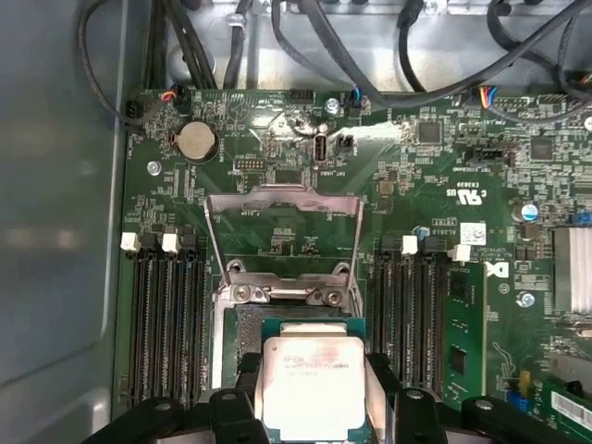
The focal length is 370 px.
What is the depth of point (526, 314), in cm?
18.4
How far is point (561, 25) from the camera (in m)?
0.188
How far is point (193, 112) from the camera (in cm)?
19.8
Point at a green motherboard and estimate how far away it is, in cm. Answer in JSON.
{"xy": [465, 314], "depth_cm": 16.3}
